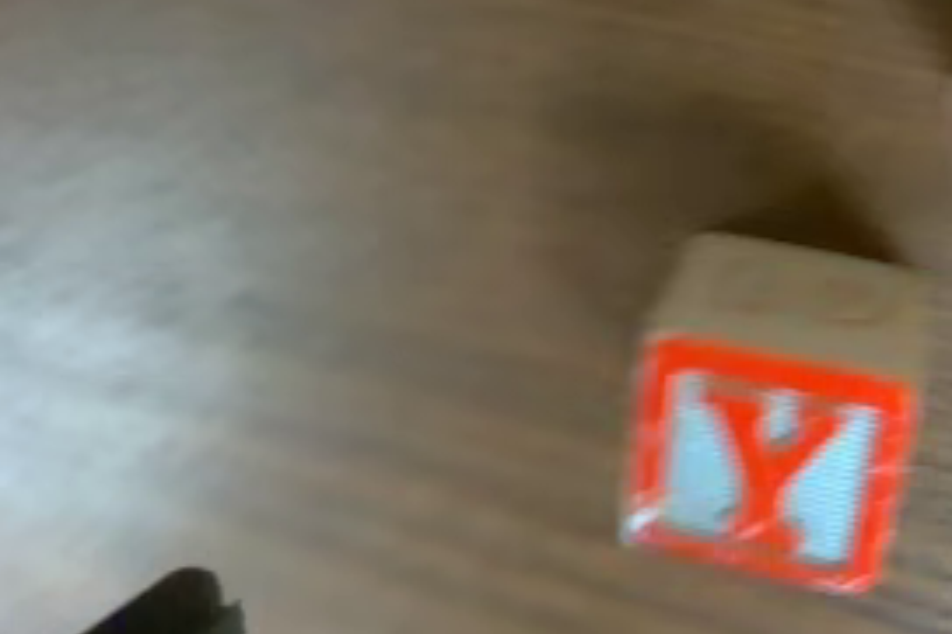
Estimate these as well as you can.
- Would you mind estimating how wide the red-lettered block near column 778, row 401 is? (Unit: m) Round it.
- 0.03 m
